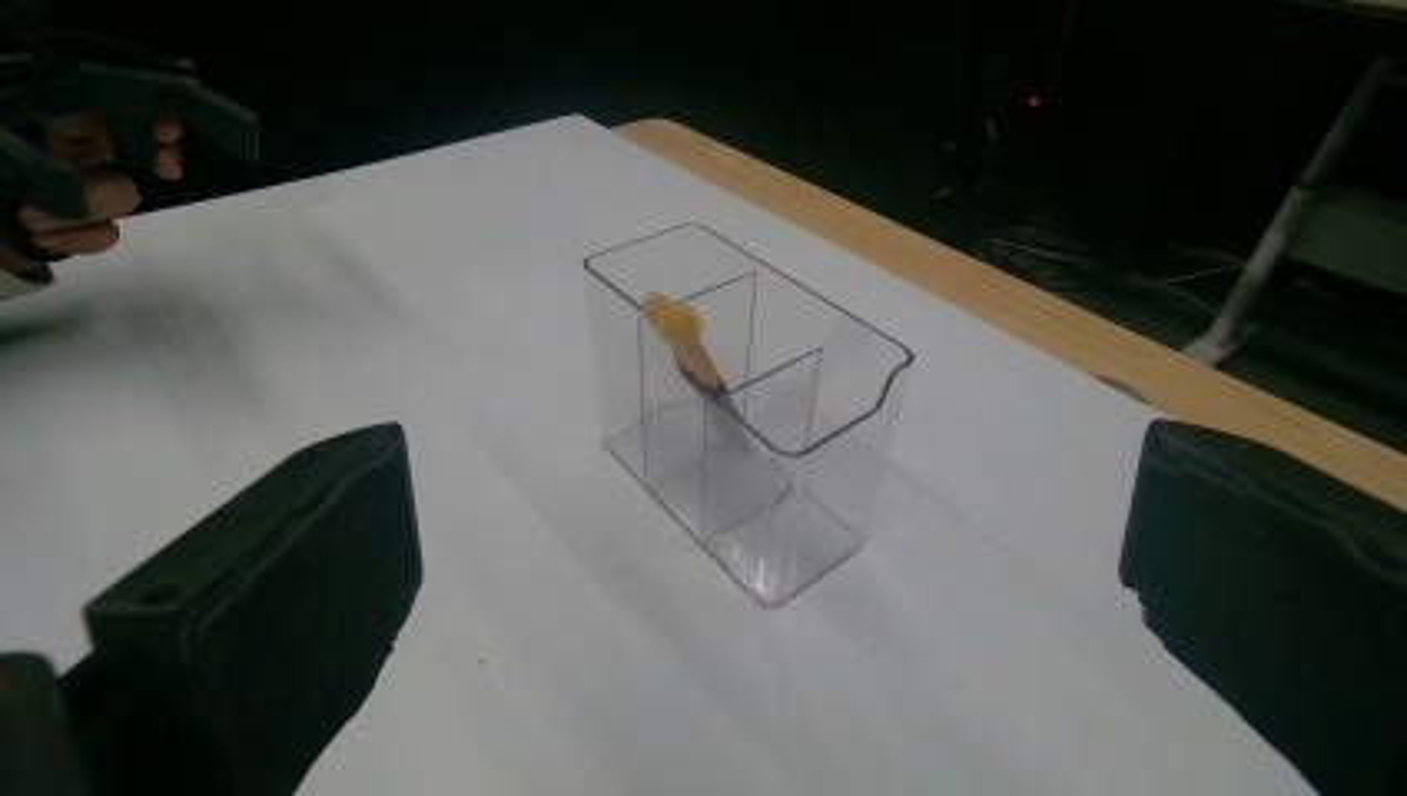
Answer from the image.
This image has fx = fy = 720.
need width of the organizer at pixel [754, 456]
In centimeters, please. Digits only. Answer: 15.2
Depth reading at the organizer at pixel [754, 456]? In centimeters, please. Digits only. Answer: 24.6
